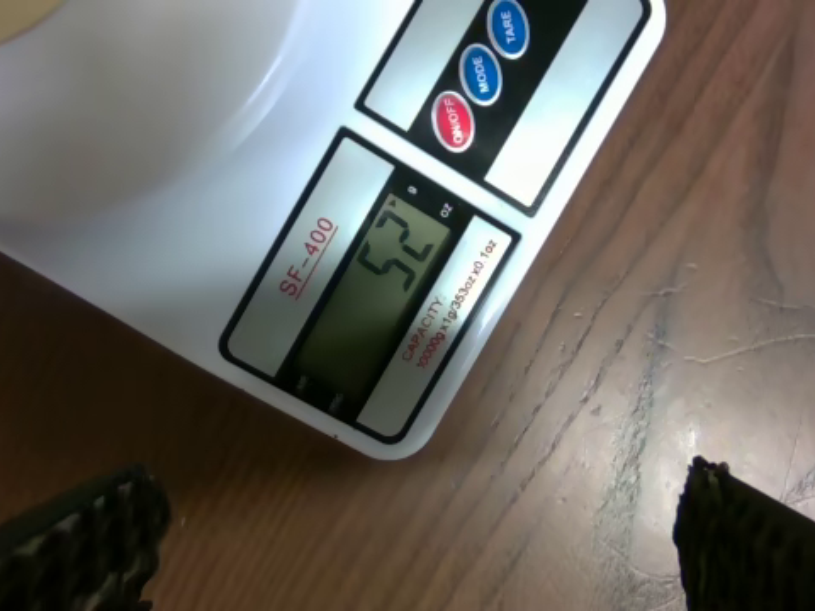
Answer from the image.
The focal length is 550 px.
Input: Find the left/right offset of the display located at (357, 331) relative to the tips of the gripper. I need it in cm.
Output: left by 1.8 cm
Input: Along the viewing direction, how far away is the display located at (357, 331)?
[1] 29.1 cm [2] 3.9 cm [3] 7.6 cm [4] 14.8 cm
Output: 4
